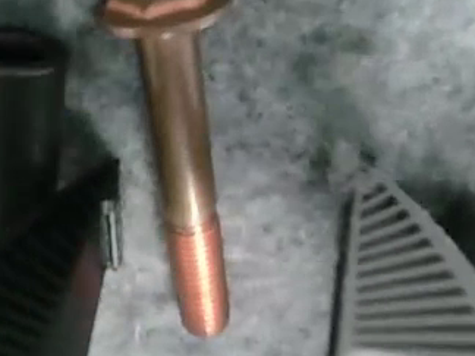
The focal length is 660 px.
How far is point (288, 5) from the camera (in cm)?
10.4
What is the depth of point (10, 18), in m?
0.105
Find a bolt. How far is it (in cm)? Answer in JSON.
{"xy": [173, 160], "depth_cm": 11.0}
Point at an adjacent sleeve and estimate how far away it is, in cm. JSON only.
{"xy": [3, 131], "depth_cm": 9.9}
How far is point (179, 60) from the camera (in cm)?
10.3
